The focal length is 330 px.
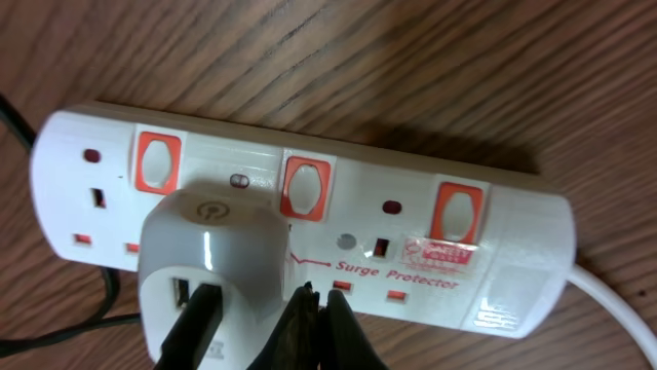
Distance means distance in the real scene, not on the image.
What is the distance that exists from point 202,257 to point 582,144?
14.1 centimetres

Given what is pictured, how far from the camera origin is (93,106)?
129 mm

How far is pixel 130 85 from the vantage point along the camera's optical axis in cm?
13.3

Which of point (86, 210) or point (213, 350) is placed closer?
point (213, 350)

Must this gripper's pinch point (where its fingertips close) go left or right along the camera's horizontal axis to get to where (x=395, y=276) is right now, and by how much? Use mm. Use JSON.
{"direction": "right", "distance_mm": 27}

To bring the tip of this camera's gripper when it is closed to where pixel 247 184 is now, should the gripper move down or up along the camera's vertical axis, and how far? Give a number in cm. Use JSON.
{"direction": "up", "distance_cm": 3.4}

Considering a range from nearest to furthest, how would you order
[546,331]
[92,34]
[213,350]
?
[213,350] < [92,34] < [546,331]

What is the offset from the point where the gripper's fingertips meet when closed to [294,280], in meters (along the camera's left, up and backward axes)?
(0.012, -0.004, -0.038)

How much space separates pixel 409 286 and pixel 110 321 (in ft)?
0.577

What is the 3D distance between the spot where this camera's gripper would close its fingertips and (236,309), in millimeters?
26

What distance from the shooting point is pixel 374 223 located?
11.9 centimetres

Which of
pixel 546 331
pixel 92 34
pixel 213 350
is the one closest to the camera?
pixel 213 350

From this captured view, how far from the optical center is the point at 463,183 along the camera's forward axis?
0.379 ft

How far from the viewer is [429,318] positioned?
0.137 m

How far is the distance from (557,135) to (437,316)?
0.085 meters

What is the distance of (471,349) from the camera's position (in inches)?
6.98

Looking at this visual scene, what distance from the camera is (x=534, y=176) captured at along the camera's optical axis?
0.128 m

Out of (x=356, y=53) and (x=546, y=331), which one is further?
(x=546, y=331)

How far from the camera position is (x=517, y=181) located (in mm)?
121

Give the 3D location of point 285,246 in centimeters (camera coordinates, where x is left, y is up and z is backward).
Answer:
(1.3, -2.1, -11.1)

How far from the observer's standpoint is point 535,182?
12.3cm

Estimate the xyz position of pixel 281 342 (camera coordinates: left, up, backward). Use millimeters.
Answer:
(8, -30, -62)

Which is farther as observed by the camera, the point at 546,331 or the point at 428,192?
the point at 546,331

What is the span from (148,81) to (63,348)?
0.640ft

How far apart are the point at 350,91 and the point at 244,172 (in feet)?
0.162

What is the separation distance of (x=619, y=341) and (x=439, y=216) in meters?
0.136

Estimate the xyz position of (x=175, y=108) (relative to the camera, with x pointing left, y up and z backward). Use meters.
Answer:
(0.061, 0.030, -0.135)
